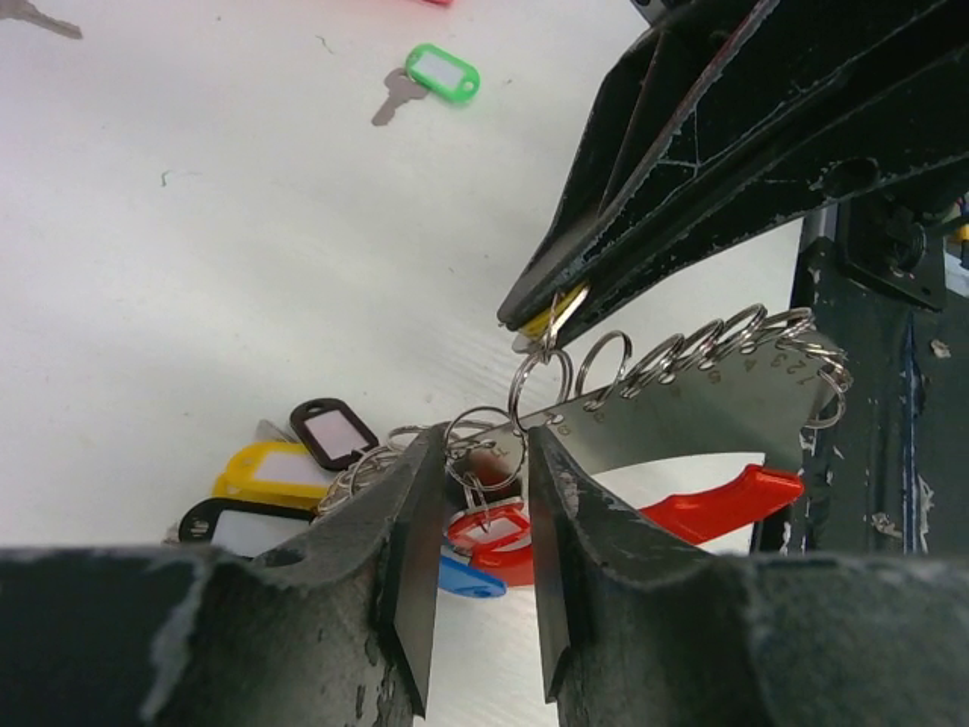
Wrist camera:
- If the arm reached for the image centre instead of the yellow tag at (274, 468), which way would it need to shift to reach the yellow tag at (274, 468), left or right?
- left
- Would a rule saying the gripper must be to the left of the yellow tag at (274, 468), in the camera's view, be satisfied?
- no
- If the photo is revealed on screen with an upward wipe, which of the yellow tag at (274, 468) or the stamped key at (401, 90) shows up first?
- the yellow tag
